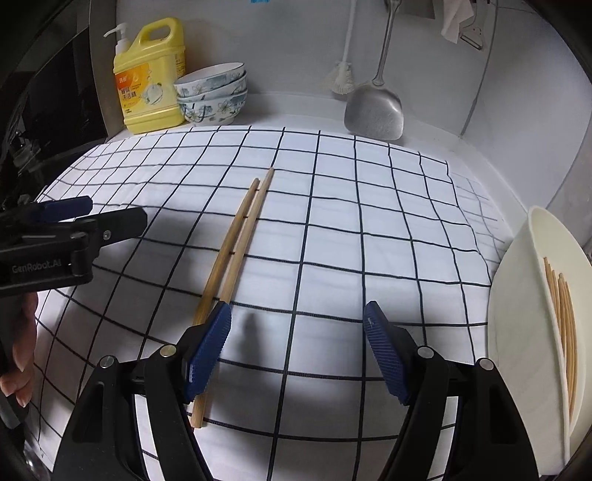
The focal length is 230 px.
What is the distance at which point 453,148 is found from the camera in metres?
0.356

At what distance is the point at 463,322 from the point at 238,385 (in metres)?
0.167

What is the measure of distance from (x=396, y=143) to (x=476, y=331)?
31.3 cm

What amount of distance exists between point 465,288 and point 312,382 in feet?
0.490

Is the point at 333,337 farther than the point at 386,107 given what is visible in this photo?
No

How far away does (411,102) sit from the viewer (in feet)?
1.036

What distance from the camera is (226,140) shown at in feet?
0.843

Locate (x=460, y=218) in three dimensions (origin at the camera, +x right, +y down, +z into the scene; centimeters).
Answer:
(18.9, -3.9, 21.1)

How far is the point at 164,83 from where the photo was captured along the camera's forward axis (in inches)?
9.66

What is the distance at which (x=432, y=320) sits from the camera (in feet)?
0.457

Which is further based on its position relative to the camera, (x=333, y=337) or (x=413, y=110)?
(x=413, y=110)

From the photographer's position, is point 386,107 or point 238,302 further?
point 386,107

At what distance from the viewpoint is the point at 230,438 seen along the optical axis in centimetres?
8.8

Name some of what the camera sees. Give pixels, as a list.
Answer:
- cream tray [518,296]

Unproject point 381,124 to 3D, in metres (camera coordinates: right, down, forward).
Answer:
(0.123, -0.187, 0.277)

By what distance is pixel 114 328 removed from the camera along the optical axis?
0.116 m

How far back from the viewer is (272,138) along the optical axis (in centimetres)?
25.9

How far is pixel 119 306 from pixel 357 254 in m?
0.187
